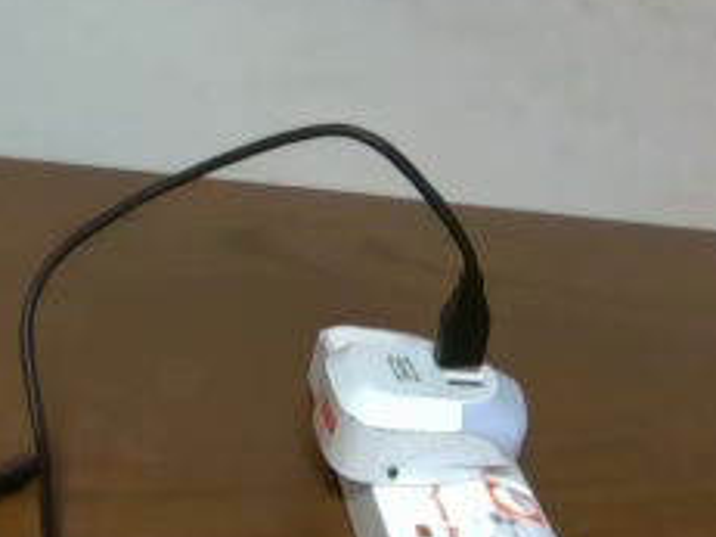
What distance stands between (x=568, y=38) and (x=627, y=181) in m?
0.11

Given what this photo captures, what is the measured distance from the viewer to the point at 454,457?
1.186 feet

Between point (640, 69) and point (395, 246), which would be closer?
point (395, 246)

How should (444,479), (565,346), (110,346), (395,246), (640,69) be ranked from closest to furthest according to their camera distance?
1. (444,479)
2. (110,346)
3. (565,346)
4. (395,246)
5. (640,69)

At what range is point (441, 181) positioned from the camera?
0.67 m

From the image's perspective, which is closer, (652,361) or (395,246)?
(652,361)

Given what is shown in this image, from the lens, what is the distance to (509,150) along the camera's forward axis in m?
0.67

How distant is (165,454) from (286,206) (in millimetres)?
260

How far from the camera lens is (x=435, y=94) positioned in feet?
2.10

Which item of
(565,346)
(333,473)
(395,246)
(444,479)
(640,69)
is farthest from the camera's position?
(640,69)

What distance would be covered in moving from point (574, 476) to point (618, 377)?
93mm

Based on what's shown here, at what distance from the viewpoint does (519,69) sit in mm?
644

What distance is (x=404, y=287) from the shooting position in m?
0.54

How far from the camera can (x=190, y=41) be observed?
1.927 ft

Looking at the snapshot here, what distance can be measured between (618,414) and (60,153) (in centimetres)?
34.4

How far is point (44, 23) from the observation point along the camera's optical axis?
0.56 metres

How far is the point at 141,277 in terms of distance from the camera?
495 mm

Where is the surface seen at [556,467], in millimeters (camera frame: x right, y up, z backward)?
(79, -82, -439)

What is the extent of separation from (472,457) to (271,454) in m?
0.08

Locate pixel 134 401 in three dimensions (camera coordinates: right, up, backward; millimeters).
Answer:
(-91, -55, -403)

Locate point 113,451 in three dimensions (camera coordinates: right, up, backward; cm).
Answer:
(-9.3, -7.0, -37.2)

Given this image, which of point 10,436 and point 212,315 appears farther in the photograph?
point 212,315

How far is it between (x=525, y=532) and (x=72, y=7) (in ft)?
1.25
